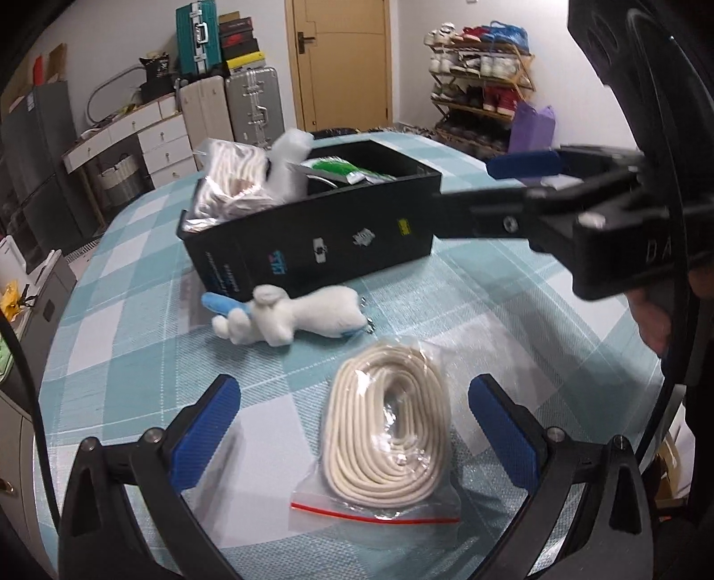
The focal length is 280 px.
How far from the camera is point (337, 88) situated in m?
1.888

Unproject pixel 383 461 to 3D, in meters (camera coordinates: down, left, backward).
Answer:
(0.070, -0.012, -0.102)

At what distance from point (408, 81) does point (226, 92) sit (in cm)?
158.1

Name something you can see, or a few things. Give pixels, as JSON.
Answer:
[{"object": "bagged rope", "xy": [388, 428]}]

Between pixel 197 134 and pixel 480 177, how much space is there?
1.792 metres

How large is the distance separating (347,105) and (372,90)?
0.951ft

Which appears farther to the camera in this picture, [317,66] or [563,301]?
[317,66]

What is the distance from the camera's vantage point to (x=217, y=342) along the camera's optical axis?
0.560 ft

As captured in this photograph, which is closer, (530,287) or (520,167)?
(520,167)

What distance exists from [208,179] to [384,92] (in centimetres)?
268.7

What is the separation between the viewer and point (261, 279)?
173 millimetres

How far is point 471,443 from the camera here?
11.9cm

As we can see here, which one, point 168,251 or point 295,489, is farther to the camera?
point 168,251

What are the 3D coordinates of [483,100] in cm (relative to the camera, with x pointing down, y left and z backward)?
(-111.7, -72.7, -113.7)

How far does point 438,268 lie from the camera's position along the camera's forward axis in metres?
0.215

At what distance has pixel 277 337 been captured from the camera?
154mm

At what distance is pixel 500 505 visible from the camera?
92 mm

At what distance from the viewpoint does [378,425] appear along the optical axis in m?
0.110
